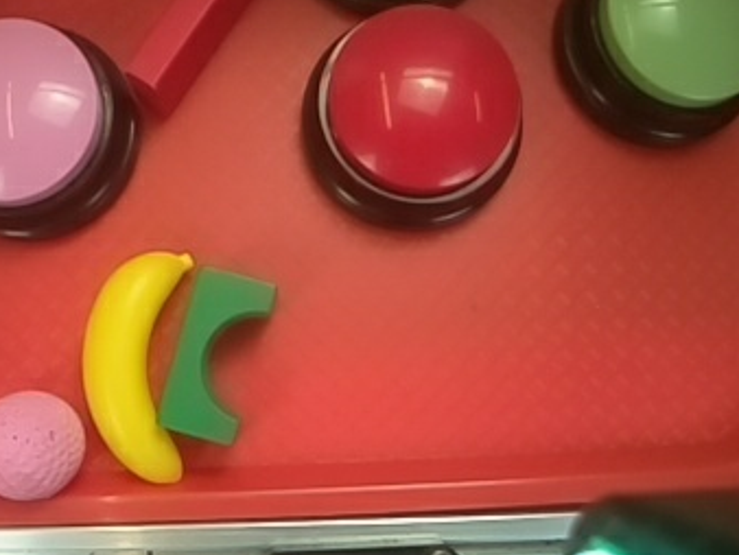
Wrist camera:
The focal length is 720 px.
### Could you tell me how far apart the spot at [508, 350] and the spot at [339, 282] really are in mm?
That's roughly 75 mm.

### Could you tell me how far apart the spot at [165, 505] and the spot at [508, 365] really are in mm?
That's roughly 150 mm.

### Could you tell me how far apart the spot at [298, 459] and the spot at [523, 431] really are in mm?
That's roughly 93 mm.

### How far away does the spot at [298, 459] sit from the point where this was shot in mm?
The camera is 287 mm from the spot at [298, 459].

